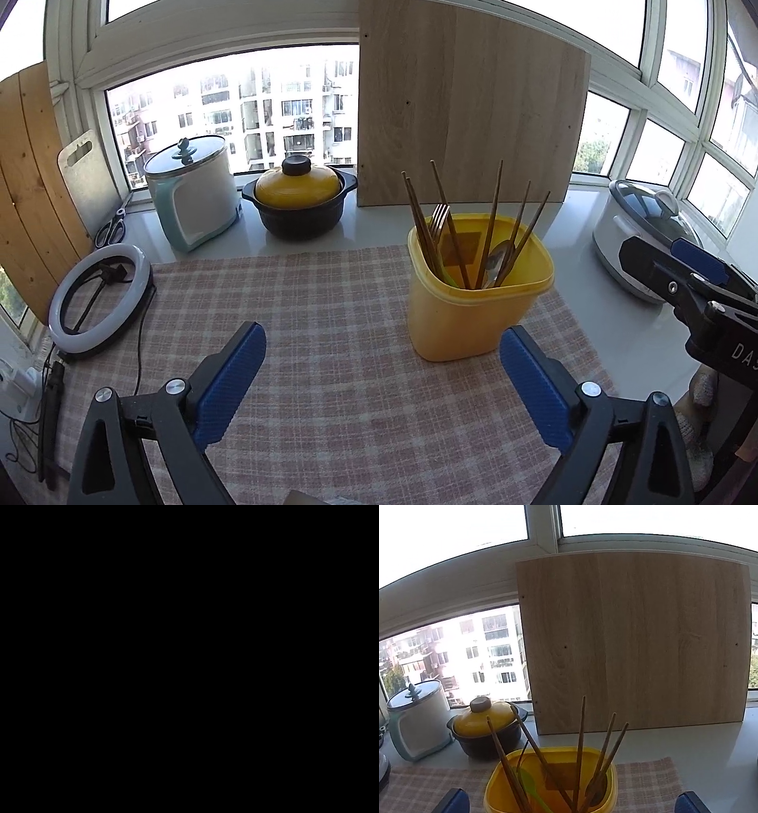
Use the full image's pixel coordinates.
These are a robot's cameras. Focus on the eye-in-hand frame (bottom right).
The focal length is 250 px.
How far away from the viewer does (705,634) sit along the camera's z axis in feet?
1.694

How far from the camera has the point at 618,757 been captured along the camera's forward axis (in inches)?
18.77

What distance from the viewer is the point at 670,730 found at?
545 mm

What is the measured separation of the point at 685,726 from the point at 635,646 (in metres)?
0.238

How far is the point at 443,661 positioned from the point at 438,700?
17.4cm

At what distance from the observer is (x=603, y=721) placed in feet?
1.874

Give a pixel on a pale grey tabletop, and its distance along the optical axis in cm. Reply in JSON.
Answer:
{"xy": [722, 760], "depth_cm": 41.7}

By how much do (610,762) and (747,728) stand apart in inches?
19.02

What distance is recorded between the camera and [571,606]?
1.743 ft

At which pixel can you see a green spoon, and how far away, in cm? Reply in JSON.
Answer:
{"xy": [531, 789], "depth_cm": 28.9}

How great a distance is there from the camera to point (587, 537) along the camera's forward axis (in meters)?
0.569

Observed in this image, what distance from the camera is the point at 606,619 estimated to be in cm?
53.0

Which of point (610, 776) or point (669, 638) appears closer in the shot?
point (610, 776)

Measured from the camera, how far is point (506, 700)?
72.3 centimetres

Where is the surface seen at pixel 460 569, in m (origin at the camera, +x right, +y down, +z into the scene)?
(-0.263, -0.237, 0.558)

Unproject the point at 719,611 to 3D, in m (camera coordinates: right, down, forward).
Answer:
(0.349, -0.131, 0.504)

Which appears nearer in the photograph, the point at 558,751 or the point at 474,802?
the point at 558,751

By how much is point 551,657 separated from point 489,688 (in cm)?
27.2

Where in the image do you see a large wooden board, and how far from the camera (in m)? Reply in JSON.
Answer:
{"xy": [633, 639], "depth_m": 0.533}

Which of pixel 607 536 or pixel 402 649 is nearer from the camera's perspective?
pixel 607 536
